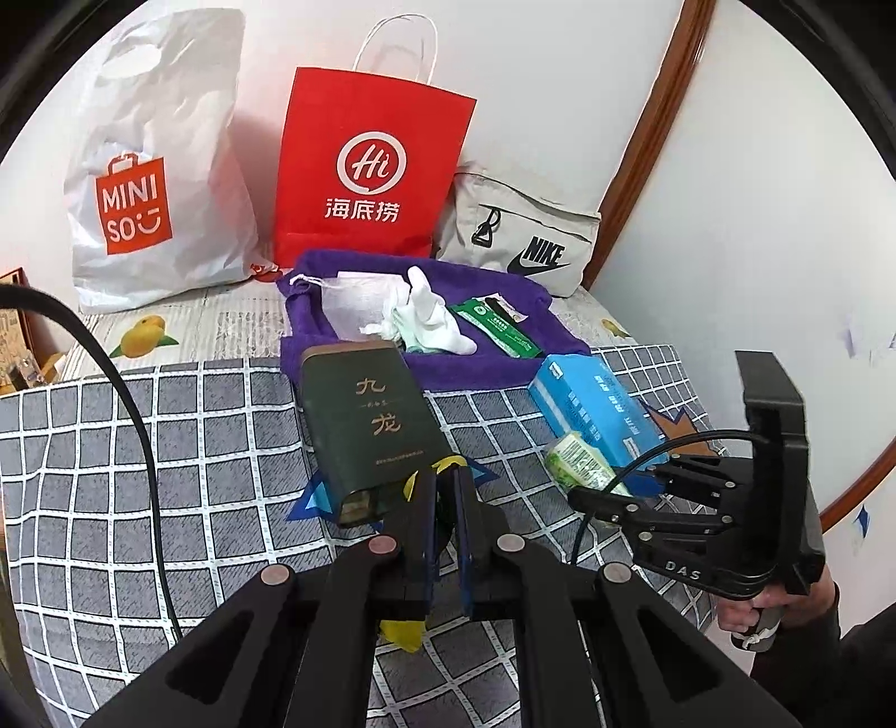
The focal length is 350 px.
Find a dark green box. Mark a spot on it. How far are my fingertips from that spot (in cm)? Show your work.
Where the fingertips would meet: at (441, 479), depth: about 13.1 cm
Dark green box: at (369, 420), depth: about 21.4 cm
Ahead = object depth - fingertip depth = 21.4 - 13.1 = 8.3 cm
Right of the fingertips: about -4.5 cm
Down from the fingertips: about -1.5 cm
Straight-line distance = sqrt(ahead^2 + right^2 + down^2) = sqrt(8.3^2 + (-4.5)^2 + (-1.5)^2) = 9.6 cm
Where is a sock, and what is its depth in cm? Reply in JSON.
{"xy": [399, 632], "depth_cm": 13.4}
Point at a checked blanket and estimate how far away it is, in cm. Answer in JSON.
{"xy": [167, 448], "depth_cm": 19.9}
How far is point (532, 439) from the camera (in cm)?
33.5
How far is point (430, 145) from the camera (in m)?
0.353
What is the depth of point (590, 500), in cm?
19.8
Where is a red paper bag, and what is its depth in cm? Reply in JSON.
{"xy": [369, 168], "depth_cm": 35.2}
